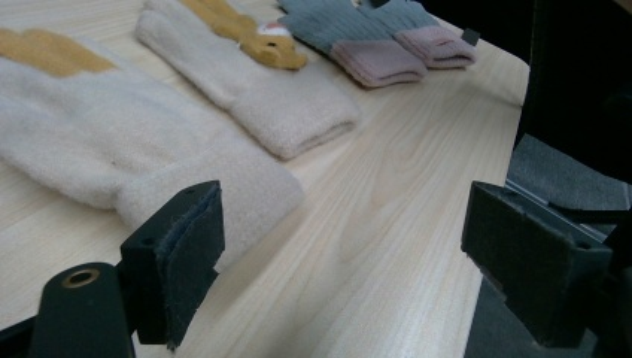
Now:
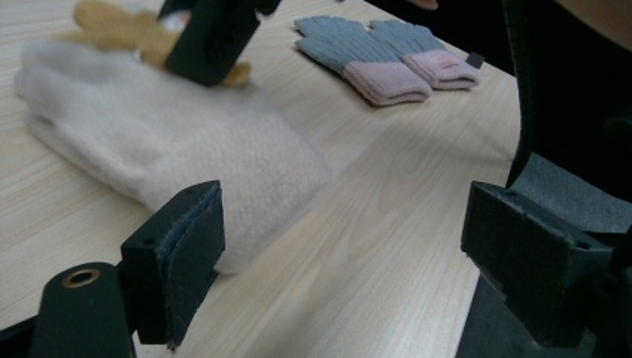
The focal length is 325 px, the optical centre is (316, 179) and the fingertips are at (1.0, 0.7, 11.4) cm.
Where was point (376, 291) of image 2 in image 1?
[372, 297]
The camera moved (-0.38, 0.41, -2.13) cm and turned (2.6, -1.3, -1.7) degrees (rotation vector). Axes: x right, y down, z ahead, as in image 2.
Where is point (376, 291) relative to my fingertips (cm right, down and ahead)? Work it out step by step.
In image 1: (372, 297)
Lens distortion: small
Corrected for the turn = (372, 297) rotated by (-2.6, 1.3, 1.7) degrees = (377, 316)
Shift in y = 316 - 291 = 25 px
Pixels from centre = 316 - 179 = 137 px
Depth = (focal length * move down - pixels from centre * move ahead) / shift = (325 * 0.41 - 137 * (-2.13)) / 25 = (133.25 - (-291.81)) / 25 = 425.06 / 25 = 17.0 cm
Right of the camera = (x - centre x) * depth / focal length = (376 - 316) * 17.0 / 325 = 3.1 cm
Down from the camera = (y - centre y) * depth / focal length = (291 - 179) * 17.0 / 325 = 5.9 cm
From the fingertips = (right, down, depth) - fingertips = (3.1, 5.9, 17.0) - (1.0, 0.7, 11.4) = (2.1, 5.2, 5.6) cm
Is that point where the fingertips would close? no
